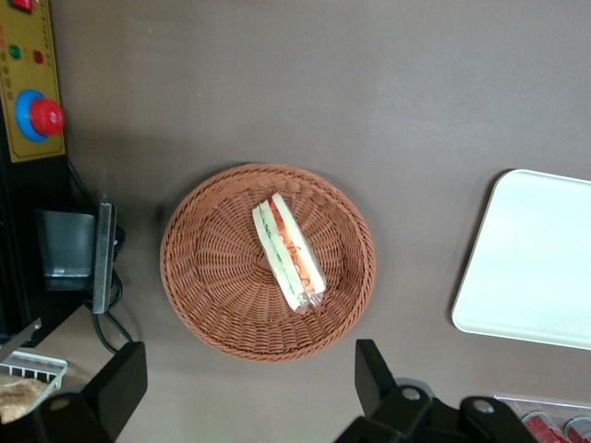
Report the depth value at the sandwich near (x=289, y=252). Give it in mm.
442
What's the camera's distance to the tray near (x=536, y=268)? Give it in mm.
551
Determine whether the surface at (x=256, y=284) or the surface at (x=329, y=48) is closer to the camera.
surface at (x=329, y=48)
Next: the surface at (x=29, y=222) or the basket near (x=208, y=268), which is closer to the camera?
surface at (x=29, y=222)
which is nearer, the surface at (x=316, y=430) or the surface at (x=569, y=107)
surface at (x=569, y=107)
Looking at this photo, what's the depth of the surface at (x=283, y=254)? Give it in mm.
440
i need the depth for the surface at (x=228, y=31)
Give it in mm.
454
